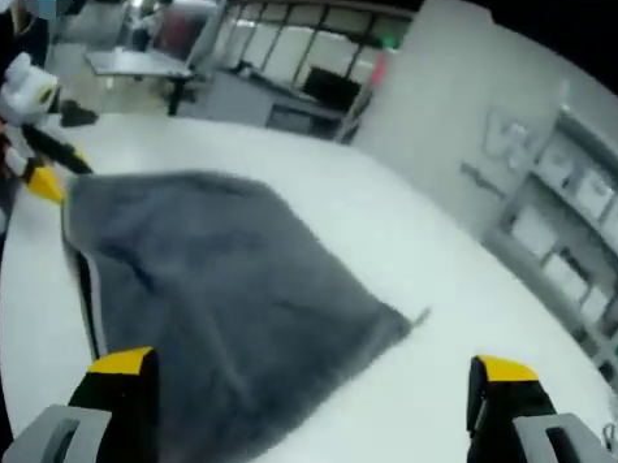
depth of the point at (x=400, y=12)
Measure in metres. 2.61
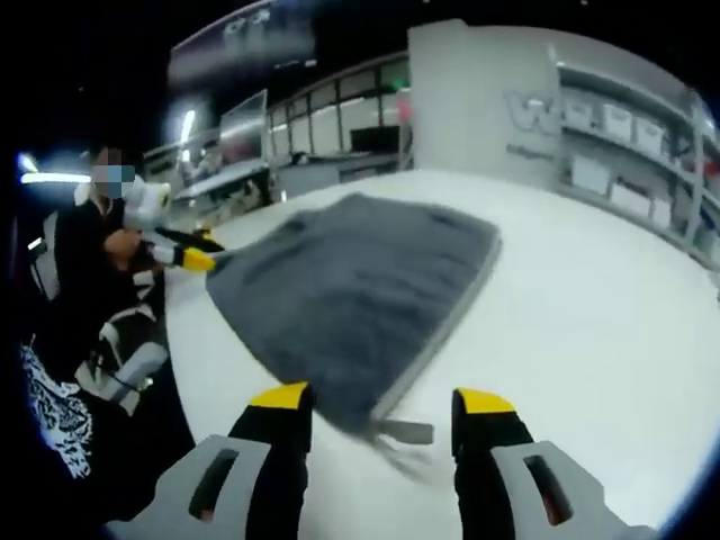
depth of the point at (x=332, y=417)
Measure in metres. 0.13
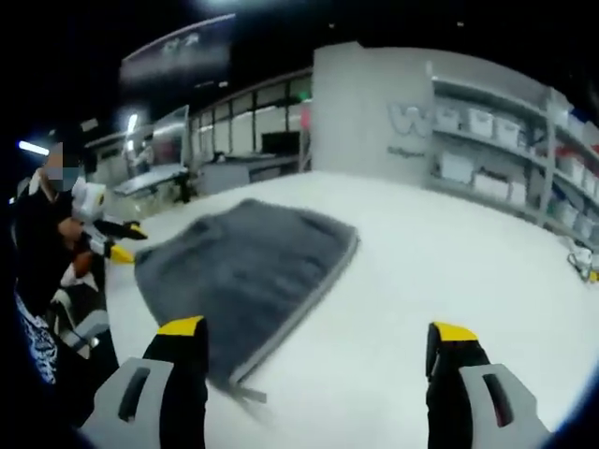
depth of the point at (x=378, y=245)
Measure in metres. 0.37
